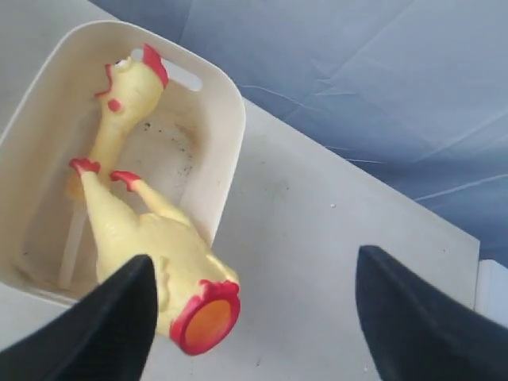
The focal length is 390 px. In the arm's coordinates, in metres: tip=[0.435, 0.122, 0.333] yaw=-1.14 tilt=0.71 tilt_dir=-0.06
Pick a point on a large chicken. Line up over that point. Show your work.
Large chicken: pixel (152, 239)
Going straight down, the gripper lands at: (124, 278)
Offset right in the picture ~ -0.006 m, ignoring height (the point only appears right of the landing spot because of the viewpoint)
Offset up in the picture ~ 0.028 m
Picture right, in the arm's axes = (cos(yaw), sin(yaw)) = (cos(-1.14), sin(-1.14)) = (0.418, -0.909)
Picture up, in the arm's axes = (-sin(yaw), cos(yaw)) = (0.909, 0.418)
Move = offset right * picture right + offset up * picture up = -0.006 * (0.418, -0.909) + 0.028 * (0.909, 0.418) = (0.023, 0.017) m
Target = tip + move = (0.435, 0.122) + (0.023, 0.017) = (0.458, 0.139) m
Distance to move = sqrt(0.023**2 + 0.017**2) = 0.029 m
Lined up to begin with (within 0.02 m)? 0.029 >= 0.02, so no
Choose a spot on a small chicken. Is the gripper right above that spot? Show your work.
Small chicken: pixel (128, 88)
Going straight down, the gripper lands at: (124, 278)
Offset right in the picture ~ -0.026 m
Offset up in the picture ~ 0.175 m
Picture right, in the arm's axes = (cos(yaw), sin(yaw)) = (cos(-1.14), sin(-1.14)) = (0.418, -0.909)
Picture up, in the arm's axes = (-sin(yaw), cos(yaw)) = (0.909, 0.418)
Move = offset right * picture right + offset up * picture up = -0.026 * (0.418, -0.909) + 0.175 * (0.909, 0.418) = (0.148, 0.097) m
Target = tip + move = (0.435, 0.122) + (0.148, 0.097) = (0.583, 0.219) m
Distance to move = sqrt(0.148**2 + 0.097**2) = 0.177 m
Lined up (within 0.02 m)? 0.177 >= 0.02, so no
